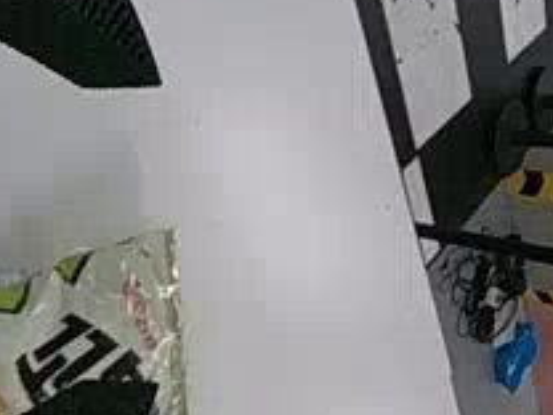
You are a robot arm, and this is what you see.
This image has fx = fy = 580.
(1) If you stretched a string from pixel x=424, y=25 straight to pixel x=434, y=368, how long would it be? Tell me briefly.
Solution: A string stretched from pixel x=424, y=25 to pixel x=434, y=368 would measure 1.43 m.
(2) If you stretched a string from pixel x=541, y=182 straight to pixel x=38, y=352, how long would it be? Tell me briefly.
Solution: A string stretched from pixel x=541, y=182 to pixel x=38, y=352 would measure 2.39 m.
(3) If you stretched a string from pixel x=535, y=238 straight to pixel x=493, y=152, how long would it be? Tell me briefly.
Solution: A string stretched from pixel x=535, y=238 to pixel x=493, y=152 would measure 0.50 m.
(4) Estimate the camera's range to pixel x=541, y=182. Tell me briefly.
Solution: Measured from the camera, pixel x=541, y=182 is 2.35 m away.
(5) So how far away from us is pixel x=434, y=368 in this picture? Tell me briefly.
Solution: From the viewpoint of this photo, pixel x=434, y=368 is 0.71 m away.
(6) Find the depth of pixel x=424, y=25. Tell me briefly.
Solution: The depth of pixel x=424, y=25 is 1.86 m.
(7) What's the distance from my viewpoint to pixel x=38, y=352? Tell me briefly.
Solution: Seen from the camera, pixel x=38, y=352 lies at a depth of 0.34 m.
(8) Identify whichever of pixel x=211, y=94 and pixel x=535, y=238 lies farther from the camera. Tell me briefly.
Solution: Out of pixel x=211, y=94 and pixel x=535, y=238, the one further from the camera is pixel x=535, y=238.
